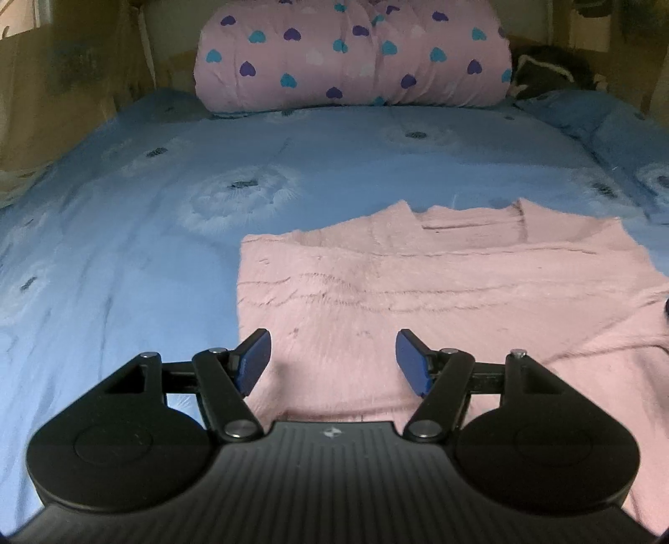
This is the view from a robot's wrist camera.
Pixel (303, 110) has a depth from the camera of 0.726 m.
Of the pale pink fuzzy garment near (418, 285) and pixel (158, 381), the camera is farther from the pale pink fuzzy garment near (418, 285).
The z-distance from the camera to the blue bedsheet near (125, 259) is 0.319 m.
